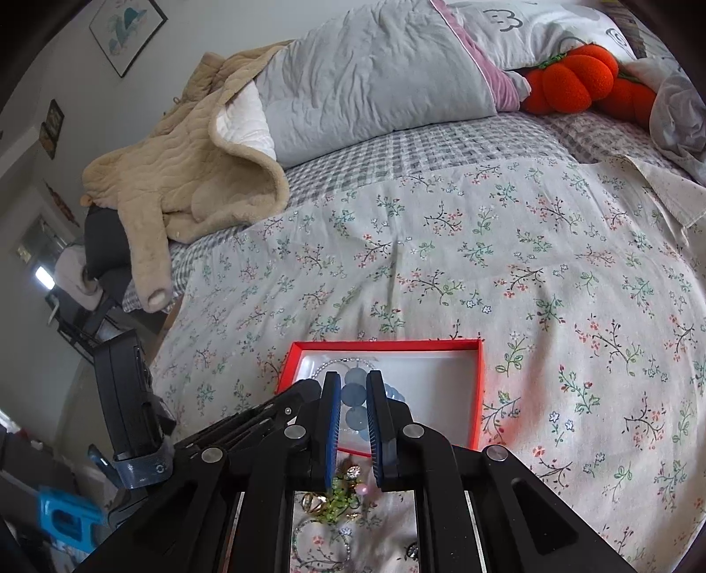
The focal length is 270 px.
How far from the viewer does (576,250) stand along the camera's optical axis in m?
0.24

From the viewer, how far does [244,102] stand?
21.98 inches

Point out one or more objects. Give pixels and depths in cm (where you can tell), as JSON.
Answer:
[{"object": "floor", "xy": [75, 397]}, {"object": "pale blue bead bracelet", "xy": [355, 392]}, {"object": "beige fleece jacket", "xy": [185, 176], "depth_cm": 72.9}, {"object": "grey pillow", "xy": [375, 75]}]

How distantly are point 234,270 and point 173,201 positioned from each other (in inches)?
20.82

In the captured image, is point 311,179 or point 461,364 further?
point 311,179

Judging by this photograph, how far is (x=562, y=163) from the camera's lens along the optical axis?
283 mm

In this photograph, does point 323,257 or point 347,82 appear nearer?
point 323,257

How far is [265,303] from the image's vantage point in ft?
1.38

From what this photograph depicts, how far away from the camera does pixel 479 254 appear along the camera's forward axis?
11.99 inches

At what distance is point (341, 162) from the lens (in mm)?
552

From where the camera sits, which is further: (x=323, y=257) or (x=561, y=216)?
(x=323, y=257)

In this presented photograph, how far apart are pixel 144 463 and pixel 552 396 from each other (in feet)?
0.91

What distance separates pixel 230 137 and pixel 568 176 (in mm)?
725

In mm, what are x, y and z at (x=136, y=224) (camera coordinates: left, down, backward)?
(761, -302, -690)

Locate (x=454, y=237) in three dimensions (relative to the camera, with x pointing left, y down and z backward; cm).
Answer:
(-13.5, -9.8, -33.9)

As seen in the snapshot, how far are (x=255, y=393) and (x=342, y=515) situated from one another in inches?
7.26

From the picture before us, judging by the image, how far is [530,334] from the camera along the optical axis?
8.52 inches

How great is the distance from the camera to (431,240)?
353 millimetres
